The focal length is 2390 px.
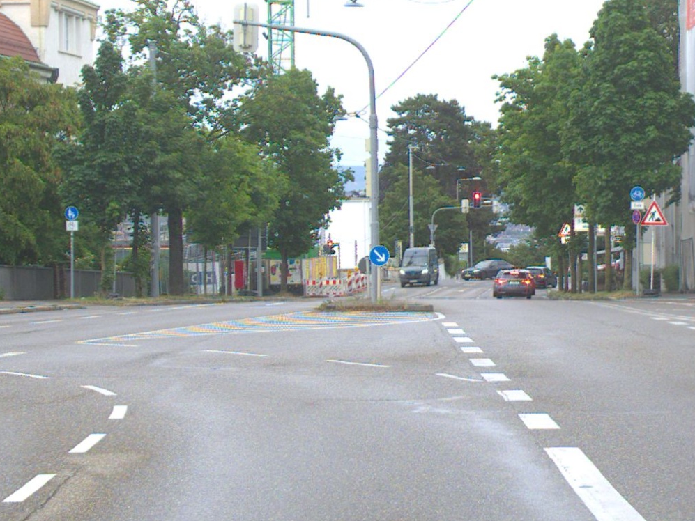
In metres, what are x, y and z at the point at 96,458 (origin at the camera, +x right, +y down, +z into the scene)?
(-1.68, 1.32, 16.01)

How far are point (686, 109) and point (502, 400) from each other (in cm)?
5101

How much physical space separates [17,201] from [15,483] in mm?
62699

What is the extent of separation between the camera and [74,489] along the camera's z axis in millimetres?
14146

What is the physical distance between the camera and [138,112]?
73378 mm

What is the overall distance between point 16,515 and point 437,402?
8463mm

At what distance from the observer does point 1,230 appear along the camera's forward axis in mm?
74700

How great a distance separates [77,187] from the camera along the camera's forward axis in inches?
3093

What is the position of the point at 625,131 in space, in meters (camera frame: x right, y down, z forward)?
(8.43, -3.88, 72.23)

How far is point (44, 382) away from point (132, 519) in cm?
1152

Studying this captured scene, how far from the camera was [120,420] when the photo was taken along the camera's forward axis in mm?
19357

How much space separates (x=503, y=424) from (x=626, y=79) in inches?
2128

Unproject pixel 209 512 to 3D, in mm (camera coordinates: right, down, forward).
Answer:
(-750, 1360, 12992)

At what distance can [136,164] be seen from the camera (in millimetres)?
73713

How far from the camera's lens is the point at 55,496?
13.7 meters

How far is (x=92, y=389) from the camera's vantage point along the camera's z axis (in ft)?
75.3

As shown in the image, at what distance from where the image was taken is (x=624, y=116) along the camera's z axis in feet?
233

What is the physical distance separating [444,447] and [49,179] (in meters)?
61.5
